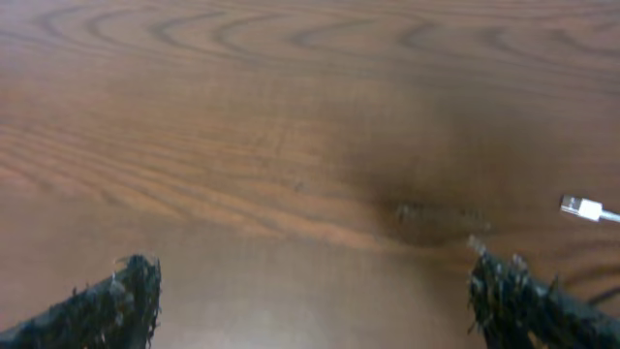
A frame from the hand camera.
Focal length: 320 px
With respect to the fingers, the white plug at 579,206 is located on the right.
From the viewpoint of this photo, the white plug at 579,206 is 275 millimeters away.
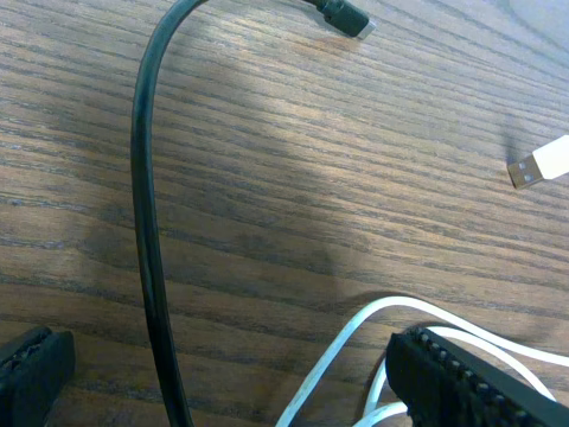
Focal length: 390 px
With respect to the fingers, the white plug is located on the right.
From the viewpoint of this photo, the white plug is 173 millimeters away.
